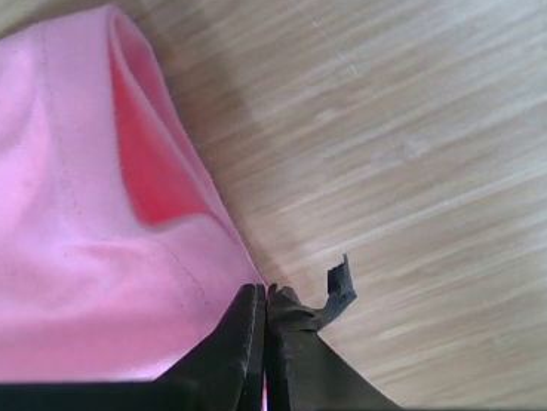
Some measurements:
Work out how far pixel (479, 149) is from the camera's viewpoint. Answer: Around 16.2 cm
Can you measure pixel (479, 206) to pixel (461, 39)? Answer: Around 5.3 cm
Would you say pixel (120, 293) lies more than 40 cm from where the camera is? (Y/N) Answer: N
